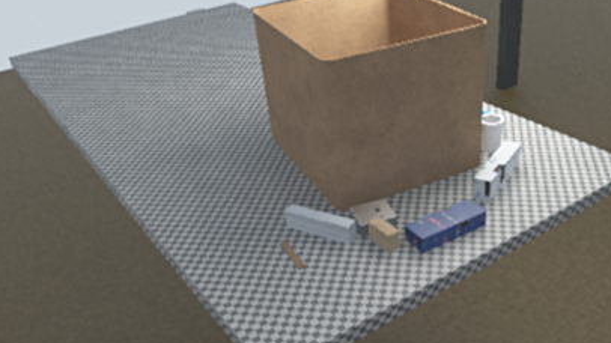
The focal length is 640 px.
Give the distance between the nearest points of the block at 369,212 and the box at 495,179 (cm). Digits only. 15.7
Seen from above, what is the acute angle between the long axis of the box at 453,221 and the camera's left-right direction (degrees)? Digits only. 27
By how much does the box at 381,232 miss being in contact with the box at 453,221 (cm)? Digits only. 2.0
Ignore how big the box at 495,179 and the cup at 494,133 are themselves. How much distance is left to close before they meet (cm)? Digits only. 3.5
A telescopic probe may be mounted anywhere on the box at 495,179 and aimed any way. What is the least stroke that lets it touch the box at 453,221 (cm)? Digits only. 4.5
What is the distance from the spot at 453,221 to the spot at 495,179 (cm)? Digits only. 14.6
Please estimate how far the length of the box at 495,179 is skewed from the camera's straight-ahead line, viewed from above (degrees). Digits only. 39
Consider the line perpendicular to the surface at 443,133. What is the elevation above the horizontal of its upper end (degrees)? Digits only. 0
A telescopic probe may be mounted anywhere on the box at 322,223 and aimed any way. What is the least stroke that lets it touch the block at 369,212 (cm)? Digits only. 0.8
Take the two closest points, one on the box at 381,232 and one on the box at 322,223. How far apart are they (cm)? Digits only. 2.1
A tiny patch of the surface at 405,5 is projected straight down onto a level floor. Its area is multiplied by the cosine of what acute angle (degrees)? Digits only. 90
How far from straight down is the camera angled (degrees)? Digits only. 61
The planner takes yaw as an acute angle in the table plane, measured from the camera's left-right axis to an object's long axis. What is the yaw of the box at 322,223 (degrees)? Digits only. 33
